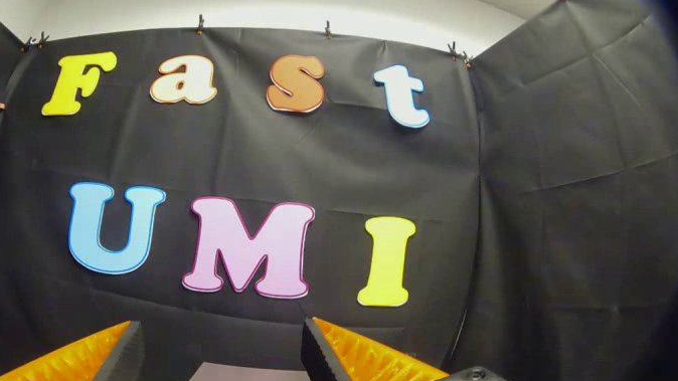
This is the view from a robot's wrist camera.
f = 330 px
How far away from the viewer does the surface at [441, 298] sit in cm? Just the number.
91.2
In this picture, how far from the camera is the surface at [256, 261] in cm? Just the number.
85.0
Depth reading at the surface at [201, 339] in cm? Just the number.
74.7
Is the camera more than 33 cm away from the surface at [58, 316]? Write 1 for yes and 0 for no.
1
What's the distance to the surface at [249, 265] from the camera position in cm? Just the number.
84.4
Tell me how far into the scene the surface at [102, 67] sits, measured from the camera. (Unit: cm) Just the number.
93.5
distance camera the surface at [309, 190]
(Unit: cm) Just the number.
94.4
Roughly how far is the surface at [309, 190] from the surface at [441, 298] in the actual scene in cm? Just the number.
54.4
